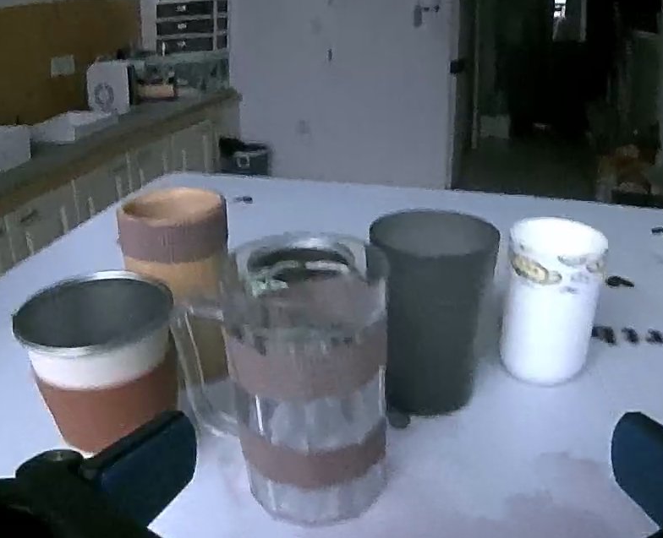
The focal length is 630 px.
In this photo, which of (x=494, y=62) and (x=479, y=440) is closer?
(x=479, y=440)

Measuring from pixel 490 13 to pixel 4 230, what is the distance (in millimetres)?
3383

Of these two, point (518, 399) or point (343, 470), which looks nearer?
point (343, 470)

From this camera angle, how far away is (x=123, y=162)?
86.77 inches

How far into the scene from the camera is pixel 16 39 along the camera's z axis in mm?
2236

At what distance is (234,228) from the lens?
0.67 metres

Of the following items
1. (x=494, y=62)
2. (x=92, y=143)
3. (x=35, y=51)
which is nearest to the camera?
(x=92, y=143)

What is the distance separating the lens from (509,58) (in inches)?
162.50

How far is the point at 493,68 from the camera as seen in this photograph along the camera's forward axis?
13.362ft

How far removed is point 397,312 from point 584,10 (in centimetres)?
435.2

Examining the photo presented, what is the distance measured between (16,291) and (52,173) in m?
1.44

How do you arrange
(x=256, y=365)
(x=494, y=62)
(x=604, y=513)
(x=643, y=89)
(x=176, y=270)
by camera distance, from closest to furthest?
1. (x=256, y=365)
2. (x=604, y=513)
3. (x=176, y=270)
4. (x=643, y=89)
5. (x=494, y=62)

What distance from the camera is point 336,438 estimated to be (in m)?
0.27

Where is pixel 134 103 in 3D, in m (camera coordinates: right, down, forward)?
(-0.880, -0.723, 2.632)

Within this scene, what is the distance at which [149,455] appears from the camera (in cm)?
11.9

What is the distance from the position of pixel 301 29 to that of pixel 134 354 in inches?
113.00

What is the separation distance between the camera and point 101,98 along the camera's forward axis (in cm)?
258.8

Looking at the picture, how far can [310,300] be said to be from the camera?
0.25 metres

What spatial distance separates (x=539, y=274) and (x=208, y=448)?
0.704 feet

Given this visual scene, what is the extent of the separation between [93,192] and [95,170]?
79mm

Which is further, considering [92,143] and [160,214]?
[92,143]

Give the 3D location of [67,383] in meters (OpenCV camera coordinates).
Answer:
(-0.120, 0.051, 0.264)

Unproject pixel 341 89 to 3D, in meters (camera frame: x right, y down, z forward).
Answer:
(0.036, -0.863, 2.950)
